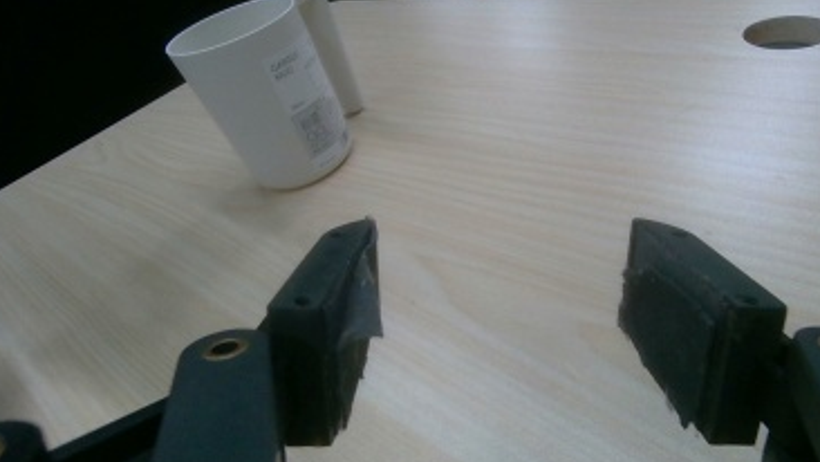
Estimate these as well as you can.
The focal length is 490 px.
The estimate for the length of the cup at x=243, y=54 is 115 millimetres.
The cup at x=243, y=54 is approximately 68 millimetres in width.
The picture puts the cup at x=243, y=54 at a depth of 250 millimetres.
